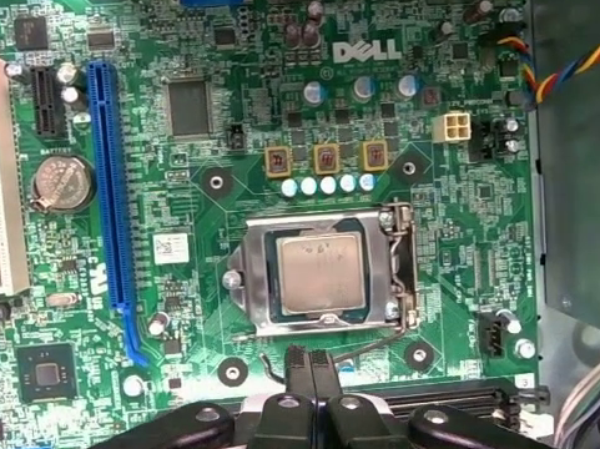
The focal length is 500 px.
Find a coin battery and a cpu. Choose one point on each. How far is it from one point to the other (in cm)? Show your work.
Coin battery: pixel (61, 180), depth ≈ 18.2 cm
Cpu: pixel (318, 272), depth ≈ 18.8 cm
Offset across the image ≈ 10.1 cm
Depth offset = 18.8 - 18.2 = 0.6 cm
Straight-line distance = √(offset across the image² + depth offset²) = √(10.1² + 0.6²) = 10.1 cm
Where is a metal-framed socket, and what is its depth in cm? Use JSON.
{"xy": [252, 280], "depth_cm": 19.1}
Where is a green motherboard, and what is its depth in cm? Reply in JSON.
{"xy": [201, 65], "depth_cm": 18.8}
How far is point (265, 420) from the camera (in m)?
0.104
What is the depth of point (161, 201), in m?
0.190
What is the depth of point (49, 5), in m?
0.184
